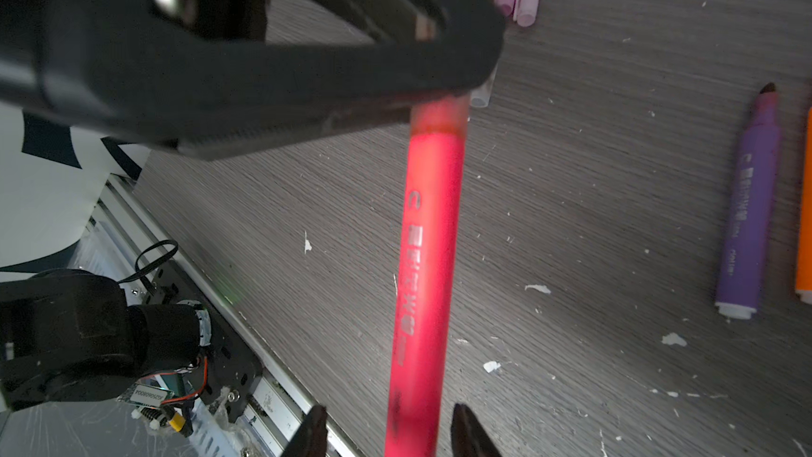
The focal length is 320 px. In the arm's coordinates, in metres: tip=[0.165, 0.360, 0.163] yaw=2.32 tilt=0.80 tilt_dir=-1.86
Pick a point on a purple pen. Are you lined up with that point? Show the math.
Purple pen: pixel (758, 150)
Going straight down, the gripper lands at: (388, 420)
Gap right in the picture: about 0.151 m
Gap up in the picture: about 0.107 m
Picture right, in the arm's axes = (cos(yaw), sin(yaw)) = (cos(2.32), sin(2.32)) = (-0.681, 0.732)
Picture up, in the arm's axes = (-sin(yaw), cos(yaw)) = (-0.732, -0.681)
Move = gap right * picture right + gap up * picture up = 0.151 * (-0.681, 0.732) + 0.107 * (-0.732, -0.681) = (-0.181, 0.038) m
Target = tip + move = (0.165, 0.360) + (-0.181, 0.038) = (-0.016, 0.398) m
Distance to move = sqrt((-0.181)^2 + 0.038^2) = 0.185 m
Lined up (within 0.02 m)? 0.185 >= 0.02, so no
